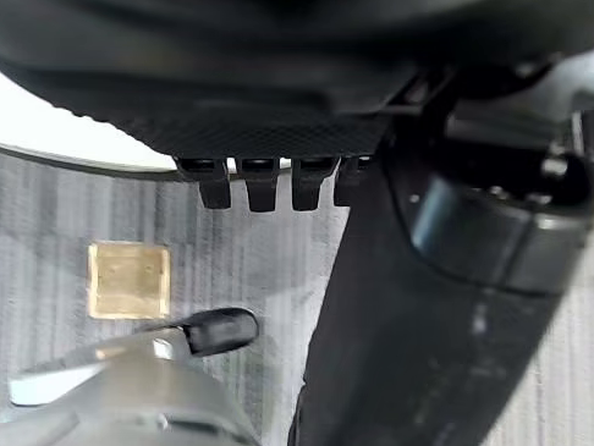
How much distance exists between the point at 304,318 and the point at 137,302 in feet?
0.906

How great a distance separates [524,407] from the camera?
2.155 feet

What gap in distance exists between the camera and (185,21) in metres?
0.045

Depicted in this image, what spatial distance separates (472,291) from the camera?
0.154ft

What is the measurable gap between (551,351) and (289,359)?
0.498m

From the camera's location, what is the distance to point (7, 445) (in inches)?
2.76

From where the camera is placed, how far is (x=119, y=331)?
57.7cm

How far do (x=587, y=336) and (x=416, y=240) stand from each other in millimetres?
887

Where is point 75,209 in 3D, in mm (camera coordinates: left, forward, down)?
(356, 598, -20)

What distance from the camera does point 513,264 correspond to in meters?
0.045

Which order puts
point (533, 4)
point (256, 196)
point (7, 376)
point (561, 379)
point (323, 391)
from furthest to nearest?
point (561, 379) > point (7, 376) > point (256, 196) > point (323, 391) > point (533, 4)

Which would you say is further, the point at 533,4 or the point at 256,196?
the point at 256,196

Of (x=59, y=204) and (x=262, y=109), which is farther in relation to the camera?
(x=59, y=204)

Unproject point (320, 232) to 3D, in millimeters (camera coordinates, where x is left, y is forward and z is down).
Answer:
(-43, 655, 19)

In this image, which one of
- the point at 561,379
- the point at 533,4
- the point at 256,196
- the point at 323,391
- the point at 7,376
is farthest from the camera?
the point at 561,379

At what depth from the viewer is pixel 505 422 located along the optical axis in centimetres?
64.4

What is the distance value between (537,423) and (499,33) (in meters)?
0.838

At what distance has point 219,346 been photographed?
57.2 cm

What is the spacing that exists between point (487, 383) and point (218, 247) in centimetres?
58.9

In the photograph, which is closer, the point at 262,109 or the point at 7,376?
the point at 262,109

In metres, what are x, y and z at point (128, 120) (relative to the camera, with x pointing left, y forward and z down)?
(0.029, 0.067, -0.018)

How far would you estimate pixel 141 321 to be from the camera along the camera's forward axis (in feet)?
1.910
